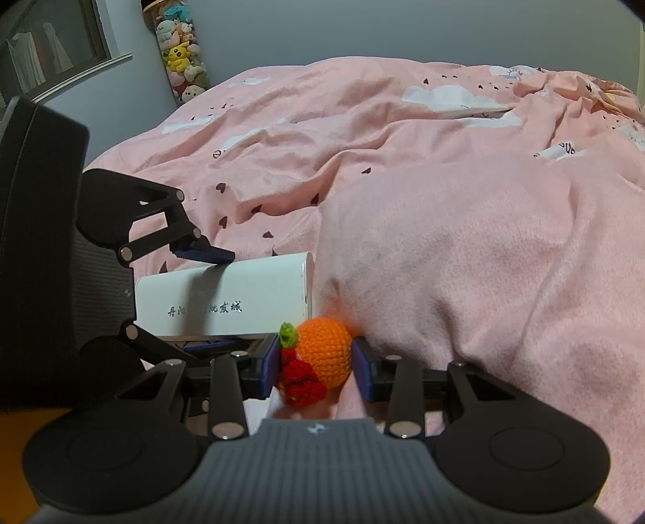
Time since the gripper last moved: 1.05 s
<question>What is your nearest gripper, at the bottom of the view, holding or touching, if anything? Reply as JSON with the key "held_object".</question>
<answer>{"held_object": "orange and red crocheted item with a green top"}</answer>
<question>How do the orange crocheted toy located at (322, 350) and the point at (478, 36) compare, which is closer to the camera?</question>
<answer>The orange crocheted toy located at (322, 350)</answer>
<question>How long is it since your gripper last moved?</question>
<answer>1.05 seconds</answer>
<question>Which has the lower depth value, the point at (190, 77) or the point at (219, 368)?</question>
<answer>The point at (219, 368)</answer>
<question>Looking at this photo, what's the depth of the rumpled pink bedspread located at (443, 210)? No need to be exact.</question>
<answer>13 centimetres</answer>
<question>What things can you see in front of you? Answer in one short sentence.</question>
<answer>I can see a pink bedspread, a white box with dark writing, a small orange and red crocheted item, and some plush toys by the wall.</answer>
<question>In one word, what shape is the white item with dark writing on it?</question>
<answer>Rectangular</answer>
